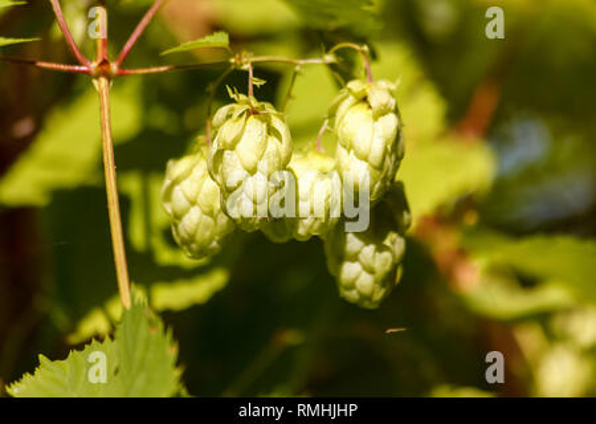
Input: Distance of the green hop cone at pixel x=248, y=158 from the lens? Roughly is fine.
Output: Maybe 28 cm.
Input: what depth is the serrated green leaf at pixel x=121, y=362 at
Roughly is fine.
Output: It's 28 cm away.
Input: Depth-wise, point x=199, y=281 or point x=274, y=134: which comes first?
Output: Point x=274, y=134 is closest.
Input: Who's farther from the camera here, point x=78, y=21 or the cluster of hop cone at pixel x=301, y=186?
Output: Point x=78, y=21, it's more distant.
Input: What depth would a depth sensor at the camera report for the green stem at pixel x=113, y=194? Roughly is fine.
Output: I'd estimate 29 cm.
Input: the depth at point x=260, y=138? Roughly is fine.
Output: Approximately 28 cm.
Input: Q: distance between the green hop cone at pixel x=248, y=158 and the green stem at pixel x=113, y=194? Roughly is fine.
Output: Estimated: 4 cm.
